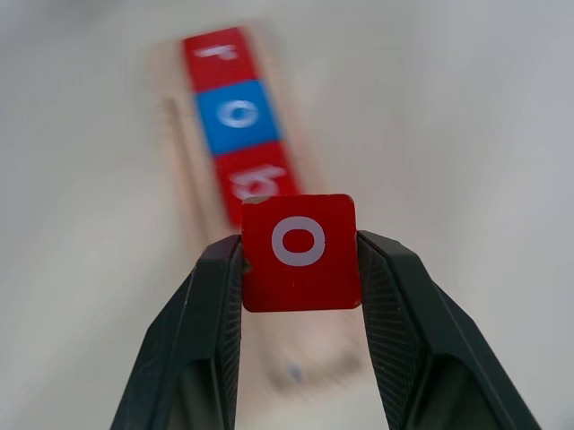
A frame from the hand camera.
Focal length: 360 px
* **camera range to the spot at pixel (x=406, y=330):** 2.5 inches.
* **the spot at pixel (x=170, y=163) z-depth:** 5.8 inches.
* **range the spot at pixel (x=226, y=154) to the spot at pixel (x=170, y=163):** 1.1 inches.
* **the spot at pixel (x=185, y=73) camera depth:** 6.2 inches.
